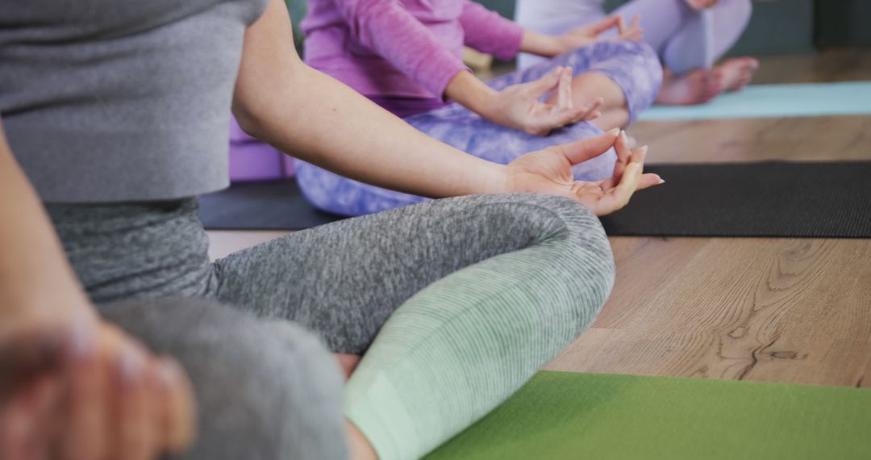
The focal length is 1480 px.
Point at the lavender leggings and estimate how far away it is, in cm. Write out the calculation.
Location: (500, 138)
Endpoints: (309, 200), (660, 67)
Size in pixels = sqrt((660 - 309)^2 + (200 - 67)^2) = 375 px
Real size: about 58.0 cm
Depth = focal length * real size / size in pixels = 1480 * 58.0 / 375 = 228.9 cm
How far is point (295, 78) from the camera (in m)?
1.570
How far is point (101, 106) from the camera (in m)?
1.381
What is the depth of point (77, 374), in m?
1.149
